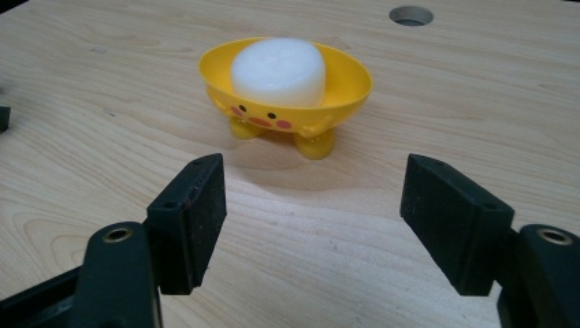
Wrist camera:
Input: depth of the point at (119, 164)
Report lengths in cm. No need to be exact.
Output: 24 cm
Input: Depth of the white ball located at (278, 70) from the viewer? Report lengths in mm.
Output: 190 mm
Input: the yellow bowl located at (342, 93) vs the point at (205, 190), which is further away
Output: the yellow bowl located at (342, 93)
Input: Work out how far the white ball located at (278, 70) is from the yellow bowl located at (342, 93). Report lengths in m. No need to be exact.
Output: 0.05 m
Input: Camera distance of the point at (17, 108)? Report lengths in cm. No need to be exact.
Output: 30 cm
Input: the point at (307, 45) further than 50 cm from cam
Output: no
